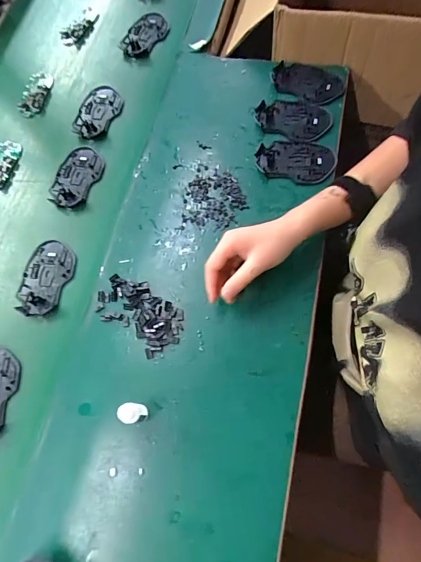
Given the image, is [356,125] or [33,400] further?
[356,125]

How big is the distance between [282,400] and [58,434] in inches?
10.80

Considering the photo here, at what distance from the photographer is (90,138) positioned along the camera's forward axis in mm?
607

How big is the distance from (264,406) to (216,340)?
0.101 m

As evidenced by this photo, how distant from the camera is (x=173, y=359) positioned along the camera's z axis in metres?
0.455

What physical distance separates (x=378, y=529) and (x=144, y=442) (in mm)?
968

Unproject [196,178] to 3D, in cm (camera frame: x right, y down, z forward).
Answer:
(-2.2, -15.9, 55.0)

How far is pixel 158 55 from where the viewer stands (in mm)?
683

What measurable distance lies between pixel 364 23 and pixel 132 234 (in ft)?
1.538

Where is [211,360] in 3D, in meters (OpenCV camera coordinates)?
(0.001, 0.102, 0.455)

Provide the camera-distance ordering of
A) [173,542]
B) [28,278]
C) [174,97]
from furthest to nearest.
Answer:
1. [174,97]
2. [28,278]
3. [173,542]

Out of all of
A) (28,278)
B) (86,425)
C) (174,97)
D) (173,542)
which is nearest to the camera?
(173,542)

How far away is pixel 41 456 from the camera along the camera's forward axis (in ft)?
1.392

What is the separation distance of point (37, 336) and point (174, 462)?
0.244 m

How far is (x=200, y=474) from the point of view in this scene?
409 millimetres

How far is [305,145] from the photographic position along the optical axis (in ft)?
1.804

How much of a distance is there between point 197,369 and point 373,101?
583mm

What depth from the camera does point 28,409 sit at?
1.478ft

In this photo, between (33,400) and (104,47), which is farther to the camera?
(104,47)

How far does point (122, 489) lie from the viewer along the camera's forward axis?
0.408 meters

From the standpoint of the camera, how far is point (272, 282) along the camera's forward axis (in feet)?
1.571

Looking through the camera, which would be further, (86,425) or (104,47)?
(104,47)

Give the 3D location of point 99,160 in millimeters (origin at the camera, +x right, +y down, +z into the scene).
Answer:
(-182, -198, 587)
